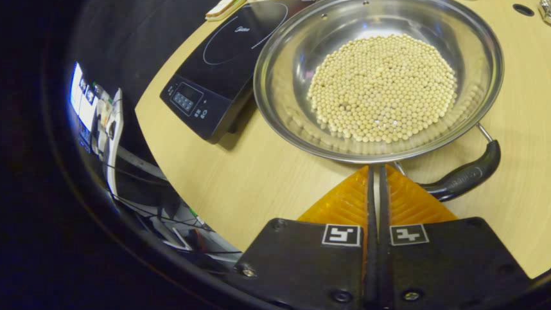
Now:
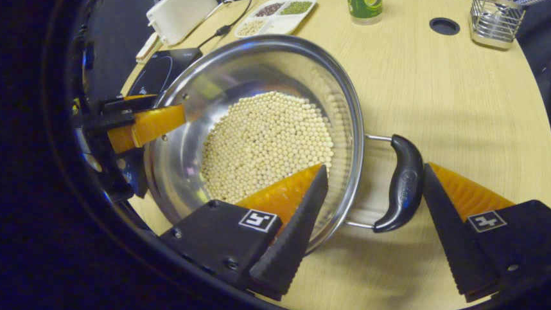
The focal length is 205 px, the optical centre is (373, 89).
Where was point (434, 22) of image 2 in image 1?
[515, 7]
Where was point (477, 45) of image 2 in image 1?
[548, 25]
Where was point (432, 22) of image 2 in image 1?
[514, 6]
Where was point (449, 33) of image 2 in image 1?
[527, 15]
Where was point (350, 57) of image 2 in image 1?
hidden
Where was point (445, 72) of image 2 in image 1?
[532, 38]
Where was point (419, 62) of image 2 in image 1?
[514, 29]
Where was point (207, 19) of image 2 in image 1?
out of view
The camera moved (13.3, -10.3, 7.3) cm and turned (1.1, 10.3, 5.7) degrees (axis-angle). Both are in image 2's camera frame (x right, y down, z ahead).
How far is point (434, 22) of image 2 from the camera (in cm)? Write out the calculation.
In image 1: (515, 7)
Lens distortion: too large to triangulate
Depth by eye ~ 34.8 cm
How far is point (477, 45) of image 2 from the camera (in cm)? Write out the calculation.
In image 1: (548, 25)
Lens distortion: too large to triangulate
Depth by eye ~ 30.1 cm
